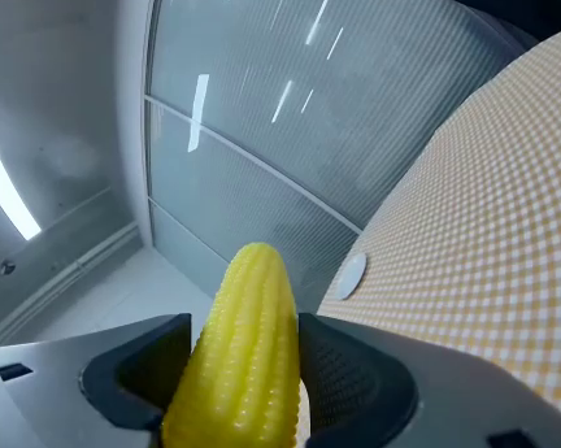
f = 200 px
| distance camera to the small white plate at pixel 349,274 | 59.7 centimetres |
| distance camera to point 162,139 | 124.2 centimetres |
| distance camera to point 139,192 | 178.3 centimetres |
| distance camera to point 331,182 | 95.5 centimetres |
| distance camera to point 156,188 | 163.0 centimetres |
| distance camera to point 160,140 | 125.5 centimetres |
